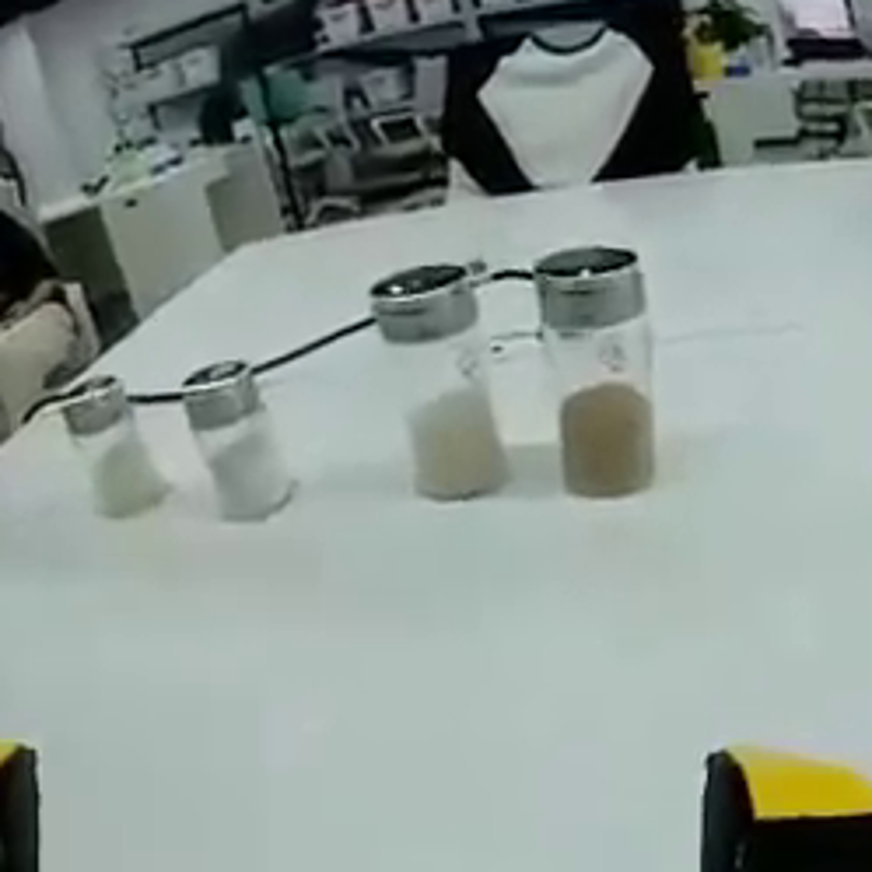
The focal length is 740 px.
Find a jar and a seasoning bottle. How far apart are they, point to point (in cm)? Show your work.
Jar: pixel (225, 411), depth ≈ 41.8 cm
Seasoning bottle: pixel (583, 288), depth ≈ 33.8 cm
Offset across the image ≈ 19.3 cm
Depth offset = 41.8 - 33.8 = 8.0 cm
Distance = sqrt(offset across the image^2 + depth offset^2) = sqrt(19.3^2 + 8.0^2) = 20.9 cm
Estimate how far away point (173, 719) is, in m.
0.311
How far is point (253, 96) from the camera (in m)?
3.582
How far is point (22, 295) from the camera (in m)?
2.200
